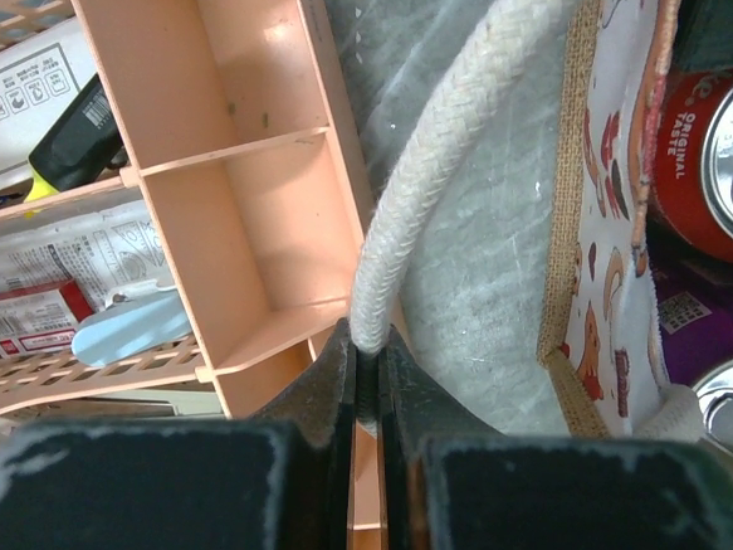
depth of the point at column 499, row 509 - 31 millimeters
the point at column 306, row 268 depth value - 243 millimeters
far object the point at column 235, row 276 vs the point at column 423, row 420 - The point at column 235, row 276
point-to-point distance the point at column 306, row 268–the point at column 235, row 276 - 35 millimeters
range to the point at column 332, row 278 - 242 millimeters
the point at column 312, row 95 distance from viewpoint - 238 millimeters
